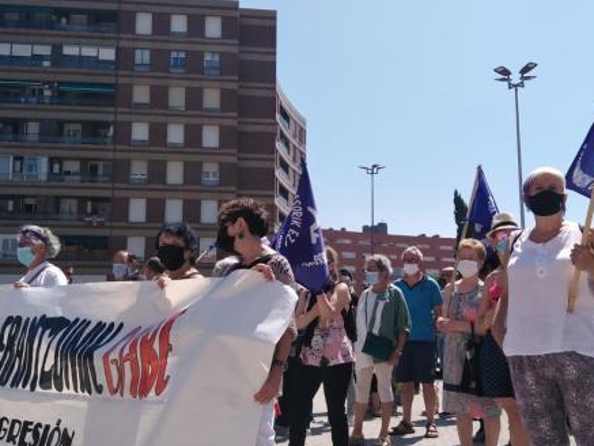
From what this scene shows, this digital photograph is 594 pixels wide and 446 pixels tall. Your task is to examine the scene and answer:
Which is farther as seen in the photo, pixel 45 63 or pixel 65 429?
pixel 45 63

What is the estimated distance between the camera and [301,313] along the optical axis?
605 centimetres

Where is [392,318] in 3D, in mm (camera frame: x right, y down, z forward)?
(1084, 1092, 8123)

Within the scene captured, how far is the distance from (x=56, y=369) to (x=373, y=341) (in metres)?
4.18

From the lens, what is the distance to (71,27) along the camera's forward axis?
59.1 metres

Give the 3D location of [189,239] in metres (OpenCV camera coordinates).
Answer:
(-0.69, 0.11, 4.68)

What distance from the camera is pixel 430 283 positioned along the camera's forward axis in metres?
8.81

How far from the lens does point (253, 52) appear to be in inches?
2425

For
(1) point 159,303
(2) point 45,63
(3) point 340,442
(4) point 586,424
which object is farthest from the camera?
(2) point 45,63

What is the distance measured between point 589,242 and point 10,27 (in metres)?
62.0

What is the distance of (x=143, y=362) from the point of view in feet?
13.6

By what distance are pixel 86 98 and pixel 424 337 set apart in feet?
179

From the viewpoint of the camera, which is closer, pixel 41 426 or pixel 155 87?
pixel 41 426

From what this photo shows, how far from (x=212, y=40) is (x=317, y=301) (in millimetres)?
56065

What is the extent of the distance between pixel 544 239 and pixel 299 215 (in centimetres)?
237

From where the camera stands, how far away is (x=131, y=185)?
2269 inches

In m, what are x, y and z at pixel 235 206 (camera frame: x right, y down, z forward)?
(-0.34, -0.09, 4.10)

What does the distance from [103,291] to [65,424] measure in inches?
34.3

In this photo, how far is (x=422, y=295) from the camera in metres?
8.62

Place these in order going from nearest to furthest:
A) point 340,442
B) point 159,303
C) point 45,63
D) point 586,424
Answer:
point 586,424 → point 159,303 → point 340,442 → point 45,63

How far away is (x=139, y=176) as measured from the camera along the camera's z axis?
57833mm

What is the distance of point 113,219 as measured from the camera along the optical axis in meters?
57.1

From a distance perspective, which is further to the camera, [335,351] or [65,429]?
[335,351]
